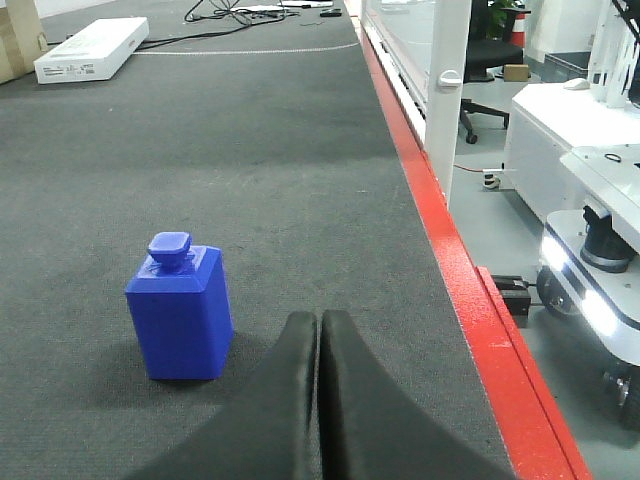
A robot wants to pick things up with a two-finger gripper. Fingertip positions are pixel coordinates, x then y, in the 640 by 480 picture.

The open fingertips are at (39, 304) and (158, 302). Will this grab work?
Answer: No

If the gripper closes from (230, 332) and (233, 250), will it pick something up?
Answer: No

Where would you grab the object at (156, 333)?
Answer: [[121, 285], [234, 284]]

